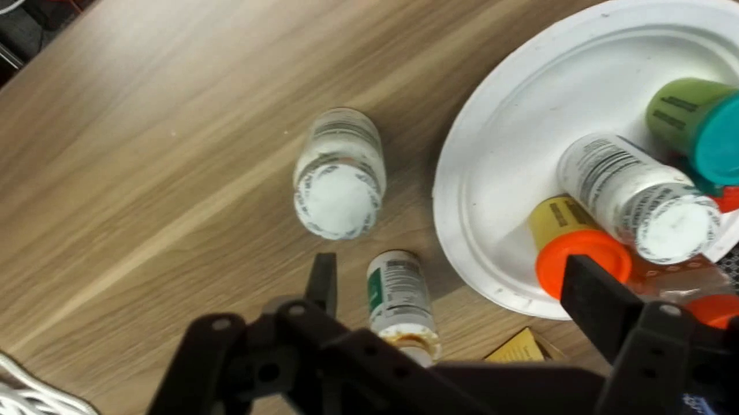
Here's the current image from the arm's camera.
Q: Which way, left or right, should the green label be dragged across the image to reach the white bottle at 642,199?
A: right
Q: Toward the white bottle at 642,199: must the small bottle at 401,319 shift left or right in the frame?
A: right
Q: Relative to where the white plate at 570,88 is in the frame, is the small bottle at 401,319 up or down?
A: down
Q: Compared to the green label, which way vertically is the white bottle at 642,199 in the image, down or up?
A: up
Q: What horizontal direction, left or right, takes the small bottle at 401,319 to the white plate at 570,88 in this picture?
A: right
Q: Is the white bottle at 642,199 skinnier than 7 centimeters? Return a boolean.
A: true
